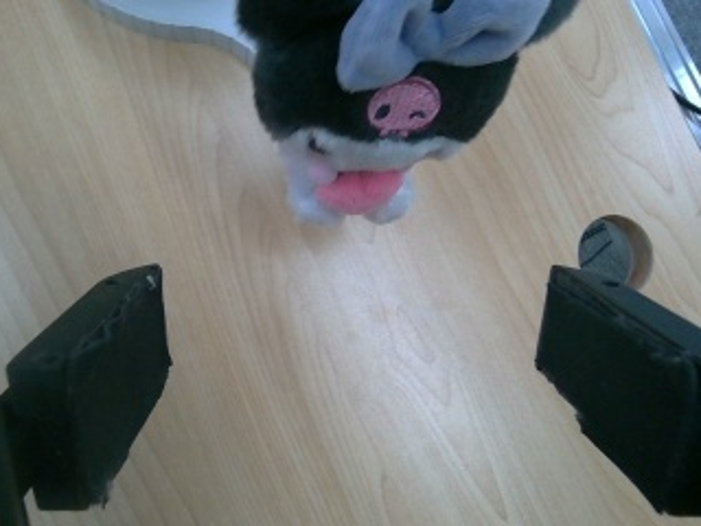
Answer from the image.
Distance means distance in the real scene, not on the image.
Q1. Kindly provide the distance between the spot at pixel (581, 233) and the spot at pixel (680, 441). No need to be exact.
A1. ~25 centimeters

Q2. How far back from the lens is the spot at pixel (281, 321)? No need to be exact.
A2. ~25 centimeters

Q3. Report the depth value at the spot at pixel (680, 441). No need to be exact.
A3. ~7 centimeters

Q4. Give me the range from the camera to the spot at pixel (362, 38). No need to be exact.
A4. ~10 centimeters

Q5. Compared with the spot at pixel (60, 44), is the spot at pixel (93, 478) closer to the camera?
A5. Yes

